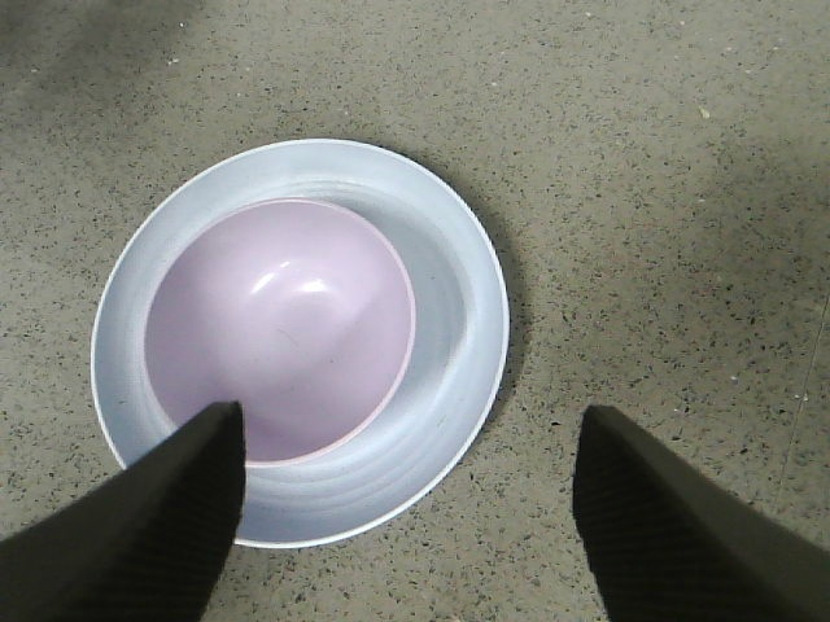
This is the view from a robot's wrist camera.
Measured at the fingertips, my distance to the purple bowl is ten inches.
